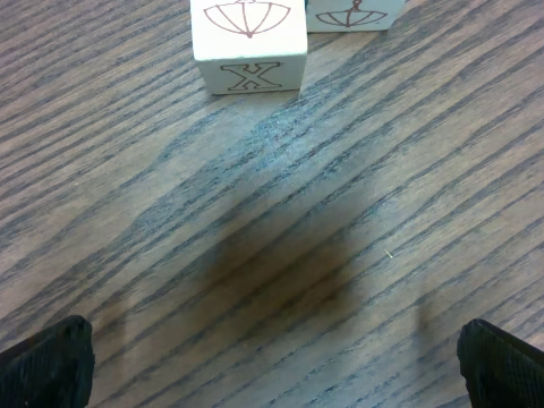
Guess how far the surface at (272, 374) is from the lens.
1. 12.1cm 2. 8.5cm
1.
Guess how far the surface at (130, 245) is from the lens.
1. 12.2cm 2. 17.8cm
1.
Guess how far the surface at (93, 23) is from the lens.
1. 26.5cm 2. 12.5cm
2.
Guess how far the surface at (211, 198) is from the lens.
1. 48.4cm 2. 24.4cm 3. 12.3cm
3.
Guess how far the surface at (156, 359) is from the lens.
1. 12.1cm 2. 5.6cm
1.
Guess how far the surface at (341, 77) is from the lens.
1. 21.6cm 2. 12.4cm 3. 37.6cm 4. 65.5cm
2.
